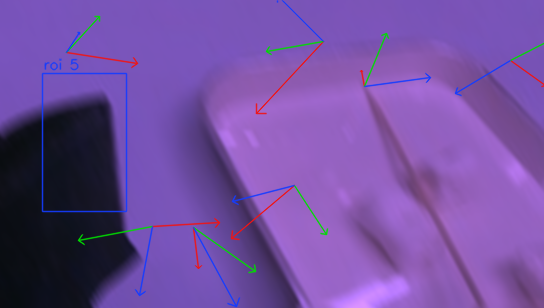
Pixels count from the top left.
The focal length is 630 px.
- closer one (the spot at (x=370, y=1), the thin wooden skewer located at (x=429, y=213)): thin wooden skewer located at (x=429, y=213)
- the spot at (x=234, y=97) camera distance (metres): 0.27
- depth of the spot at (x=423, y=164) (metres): 0.27
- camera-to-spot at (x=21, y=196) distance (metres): 0.07
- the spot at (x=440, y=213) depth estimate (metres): 0.26
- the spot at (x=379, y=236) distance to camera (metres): 0.24
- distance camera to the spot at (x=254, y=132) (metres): 0.27
